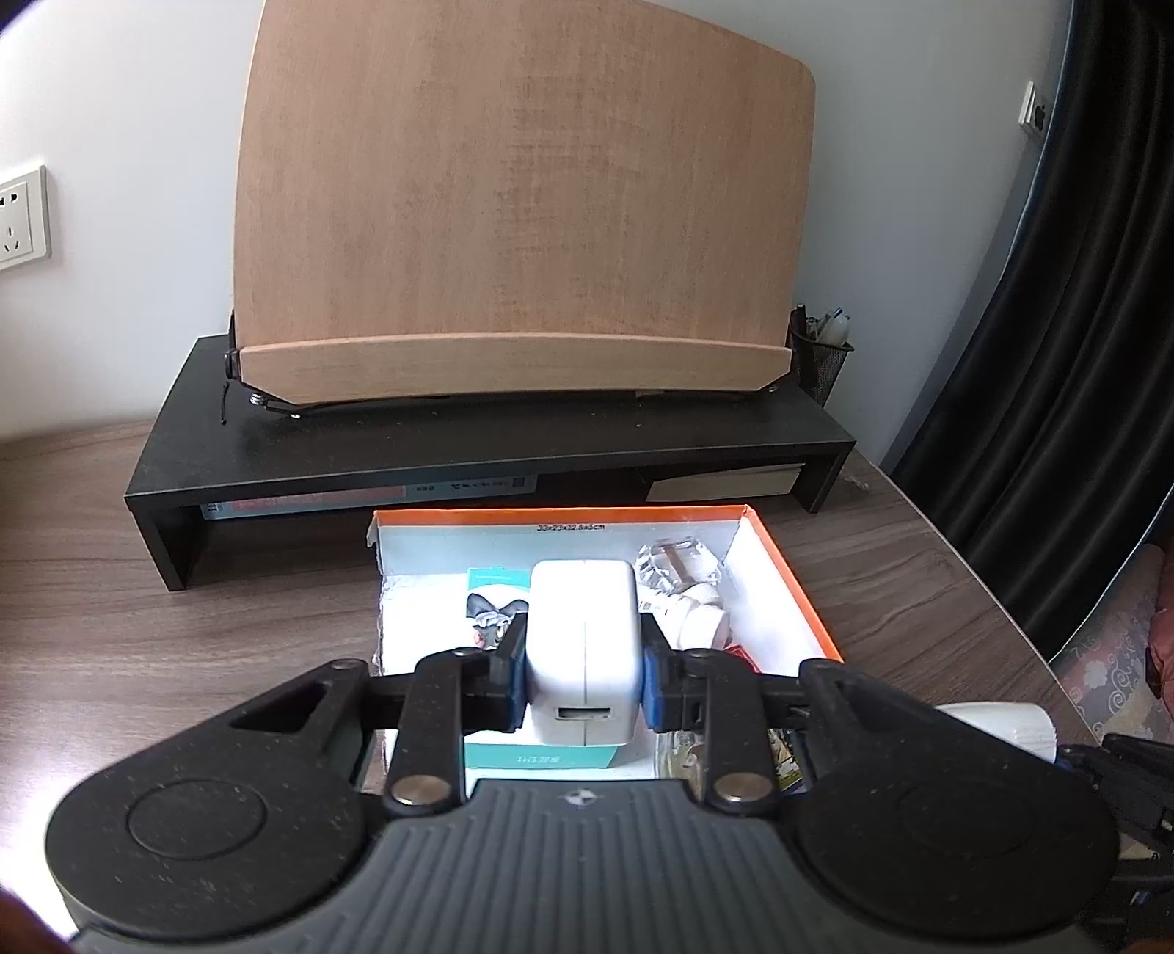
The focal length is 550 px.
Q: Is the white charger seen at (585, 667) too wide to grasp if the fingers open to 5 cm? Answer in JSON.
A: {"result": false}
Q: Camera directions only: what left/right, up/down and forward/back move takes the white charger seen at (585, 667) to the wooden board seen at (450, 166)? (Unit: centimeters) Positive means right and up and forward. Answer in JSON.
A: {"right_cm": -7.7, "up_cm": 23.1, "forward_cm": 14.2}
